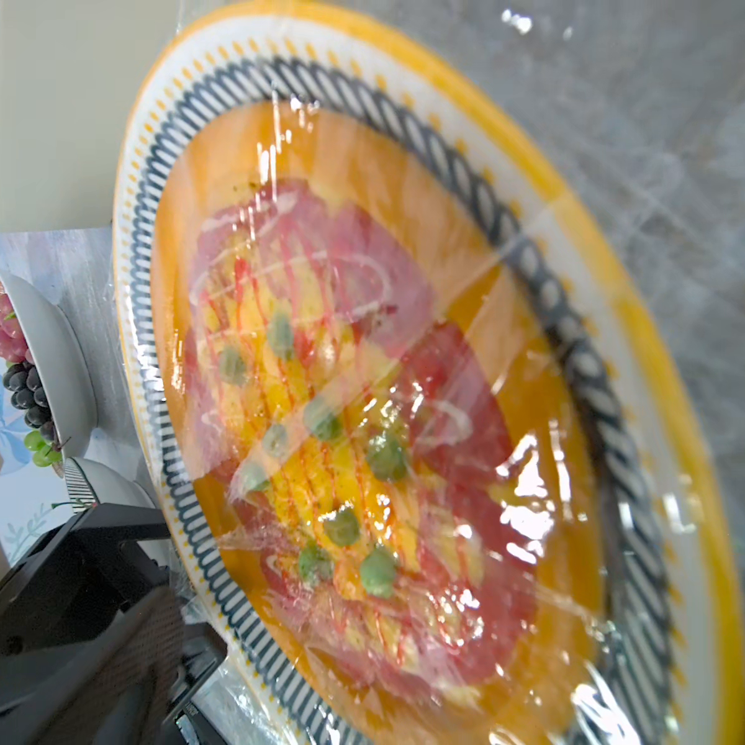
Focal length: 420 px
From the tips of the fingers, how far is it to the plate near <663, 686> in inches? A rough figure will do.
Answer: Approximately 2in.
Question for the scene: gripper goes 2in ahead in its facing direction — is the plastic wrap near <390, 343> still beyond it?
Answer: No.
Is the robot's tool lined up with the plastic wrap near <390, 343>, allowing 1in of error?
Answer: No.
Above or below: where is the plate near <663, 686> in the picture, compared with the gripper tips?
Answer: Below.
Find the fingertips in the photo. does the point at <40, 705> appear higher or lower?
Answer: Lower.
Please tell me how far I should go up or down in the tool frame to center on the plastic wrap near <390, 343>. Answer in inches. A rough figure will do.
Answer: 2in up.
